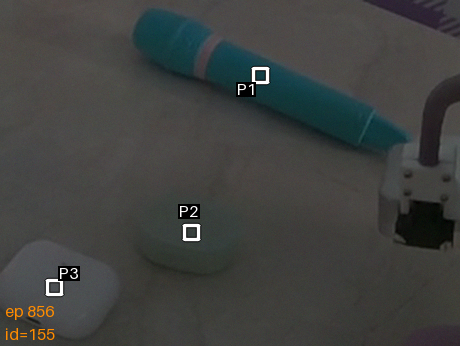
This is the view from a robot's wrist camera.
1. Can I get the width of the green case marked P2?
57 mm.
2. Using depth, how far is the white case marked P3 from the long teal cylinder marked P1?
236 mm.
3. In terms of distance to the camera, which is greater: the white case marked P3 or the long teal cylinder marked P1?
The long teal cylinder.
